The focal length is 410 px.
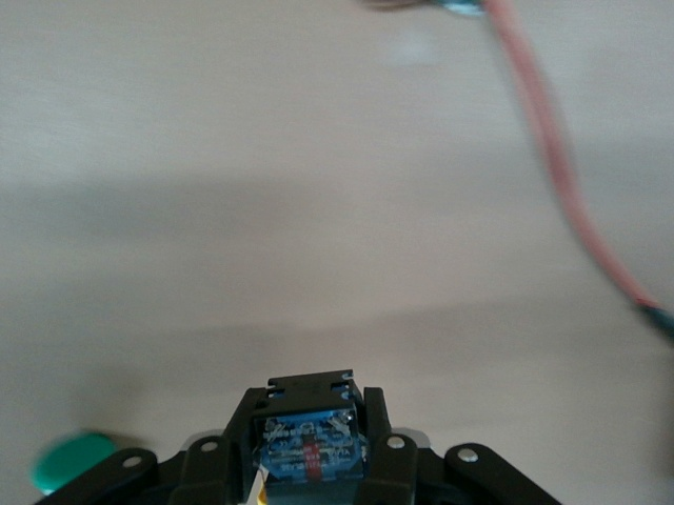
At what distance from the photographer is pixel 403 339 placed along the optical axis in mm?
236

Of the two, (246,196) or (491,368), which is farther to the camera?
(491,368)

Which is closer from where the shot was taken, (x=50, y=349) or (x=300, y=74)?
(x=300, y=74)

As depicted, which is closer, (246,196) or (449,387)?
(246,196)

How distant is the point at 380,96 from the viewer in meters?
0.199

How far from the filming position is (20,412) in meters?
0.240

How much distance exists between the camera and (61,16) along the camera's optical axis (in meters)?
0.185

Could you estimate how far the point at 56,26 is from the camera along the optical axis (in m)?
0.186

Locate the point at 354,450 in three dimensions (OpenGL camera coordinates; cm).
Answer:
(0.4, -6.0, -12.6)

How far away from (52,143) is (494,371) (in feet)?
0.885

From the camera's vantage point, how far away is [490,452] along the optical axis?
110 millimetres

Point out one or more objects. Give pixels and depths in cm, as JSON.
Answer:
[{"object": "green button", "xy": [76, 461], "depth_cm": 22.5}]

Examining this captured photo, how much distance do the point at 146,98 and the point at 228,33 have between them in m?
0.050

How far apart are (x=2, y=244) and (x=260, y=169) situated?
142 mm

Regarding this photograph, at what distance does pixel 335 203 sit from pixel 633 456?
0.840 feet

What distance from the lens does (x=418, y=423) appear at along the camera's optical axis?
0.252 metres

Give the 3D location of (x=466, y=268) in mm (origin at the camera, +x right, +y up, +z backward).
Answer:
(70, -6, -226)

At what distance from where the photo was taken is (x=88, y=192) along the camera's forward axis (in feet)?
0.678
